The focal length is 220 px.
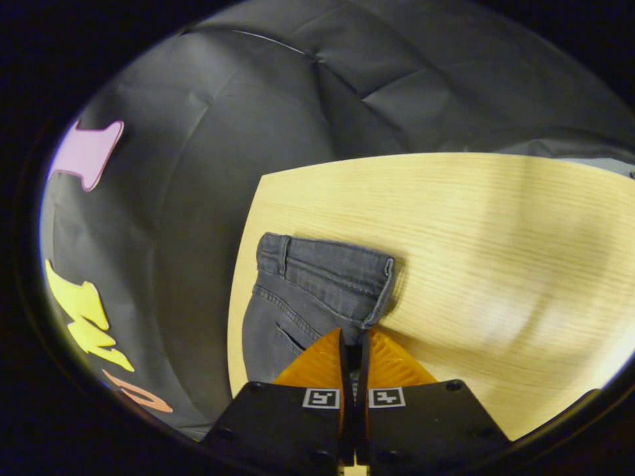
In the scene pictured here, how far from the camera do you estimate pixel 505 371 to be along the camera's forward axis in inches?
2.47

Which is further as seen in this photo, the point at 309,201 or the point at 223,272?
the point at 223,272

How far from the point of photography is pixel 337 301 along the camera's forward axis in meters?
0.160

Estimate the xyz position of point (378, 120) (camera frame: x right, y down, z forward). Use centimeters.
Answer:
(19.1, -46.9, 61.5)

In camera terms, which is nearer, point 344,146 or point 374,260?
point 374,260

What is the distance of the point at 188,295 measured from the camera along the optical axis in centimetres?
43.5

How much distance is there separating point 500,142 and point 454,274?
813 millimetres

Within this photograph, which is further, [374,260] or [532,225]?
[374,260]

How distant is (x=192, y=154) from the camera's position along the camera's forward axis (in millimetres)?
393

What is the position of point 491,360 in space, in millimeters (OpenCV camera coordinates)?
(100, 85, 73)

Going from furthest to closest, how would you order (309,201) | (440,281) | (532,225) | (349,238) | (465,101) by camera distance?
(465,101) → (309,201) → (349,238) → (440,281) → (532,225)

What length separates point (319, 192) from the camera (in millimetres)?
251

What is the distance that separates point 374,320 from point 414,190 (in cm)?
11.4

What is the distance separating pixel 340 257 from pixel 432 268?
0.073 m

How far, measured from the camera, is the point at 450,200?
4.77 inches

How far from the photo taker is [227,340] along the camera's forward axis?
0.494 m

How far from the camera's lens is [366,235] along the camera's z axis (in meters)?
0.176

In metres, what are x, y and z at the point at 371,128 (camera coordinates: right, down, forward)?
(0.168, -0.429, 0.623)

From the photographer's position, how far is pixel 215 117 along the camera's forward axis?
38.9cm

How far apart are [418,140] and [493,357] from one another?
787mm

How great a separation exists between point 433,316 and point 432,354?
3.2cm

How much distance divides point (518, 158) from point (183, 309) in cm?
63.8

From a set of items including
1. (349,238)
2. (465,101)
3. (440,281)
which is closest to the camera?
(440,281)
